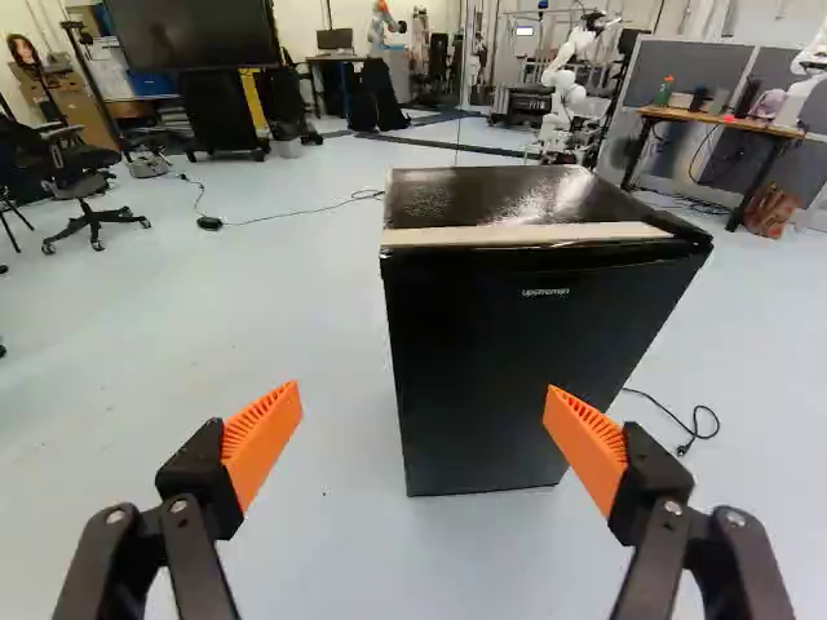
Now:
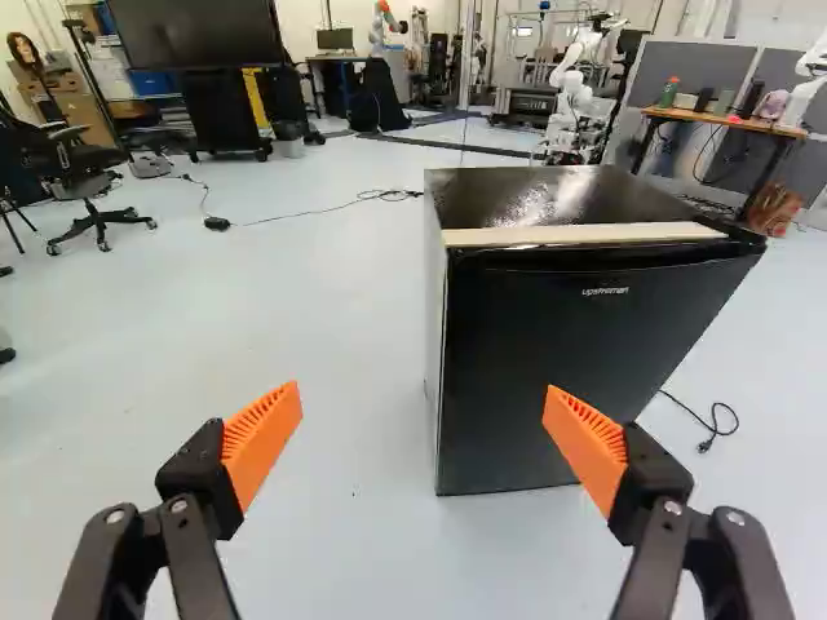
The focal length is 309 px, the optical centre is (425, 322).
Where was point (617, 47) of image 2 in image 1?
[618, 46]
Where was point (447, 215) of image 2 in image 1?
[395, 214]
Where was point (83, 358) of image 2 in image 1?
[70, 356]
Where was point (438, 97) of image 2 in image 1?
[438, 97]
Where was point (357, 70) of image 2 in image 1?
[356, 70]
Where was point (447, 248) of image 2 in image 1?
[381, 248]
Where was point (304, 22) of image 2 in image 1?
[304, 22]
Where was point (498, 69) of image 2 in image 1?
[498, 68]
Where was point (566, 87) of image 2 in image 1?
[558, 86]
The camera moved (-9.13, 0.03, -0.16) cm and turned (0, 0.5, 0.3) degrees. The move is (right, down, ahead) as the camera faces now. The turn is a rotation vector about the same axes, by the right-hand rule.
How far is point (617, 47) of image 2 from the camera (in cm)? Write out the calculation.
Same point in image 1: (618, 46)
Lens distortion: too large to triangulate
Depth by eye: about 573.4 cm
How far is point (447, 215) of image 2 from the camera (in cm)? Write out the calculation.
Same point in image 1: (395, 214)
Lens distortion: small
With the camera's turn undone = (395, 214) rotated by (0, -0.5, -0.3) degrees = (392, 214)
Disparity in x = 392 - 447 = -55 px
Pixels from centre = 392 - 425 = -33 px
Depth = (focal length * move right - pixels from centre * move ahead) / disparity = (309 * (-9.13) - (-33) * (-0.16)) / (-55) = (-2821.17 - 5.28) / (-55) = -2826.45 / (-55) = 51.4 cm
